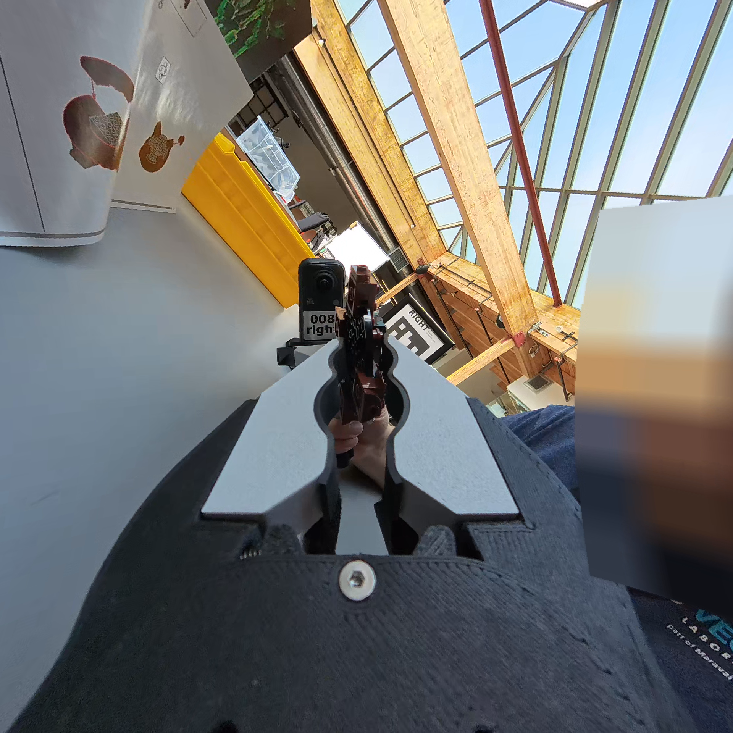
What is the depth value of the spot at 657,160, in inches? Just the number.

172.8

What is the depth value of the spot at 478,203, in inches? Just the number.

179.3

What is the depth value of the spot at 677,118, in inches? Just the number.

161.2

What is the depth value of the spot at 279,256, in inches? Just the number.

21.8

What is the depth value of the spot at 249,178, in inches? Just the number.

19.1

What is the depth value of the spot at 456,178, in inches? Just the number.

169.1

